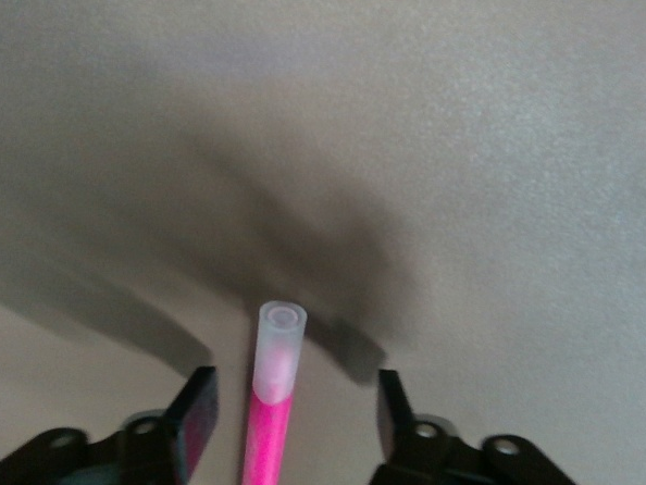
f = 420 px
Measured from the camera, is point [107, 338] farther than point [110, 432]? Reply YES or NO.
NO.
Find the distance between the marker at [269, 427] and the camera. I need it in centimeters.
16.1cm.
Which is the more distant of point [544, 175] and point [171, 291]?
Point [171, 291].
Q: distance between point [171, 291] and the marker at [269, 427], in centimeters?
6.6cm.
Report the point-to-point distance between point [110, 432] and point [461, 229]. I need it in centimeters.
16.8cm.
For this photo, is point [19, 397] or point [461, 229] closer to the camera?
Point [461, 229].
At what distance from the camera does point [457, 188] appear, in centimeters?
11.8cm.
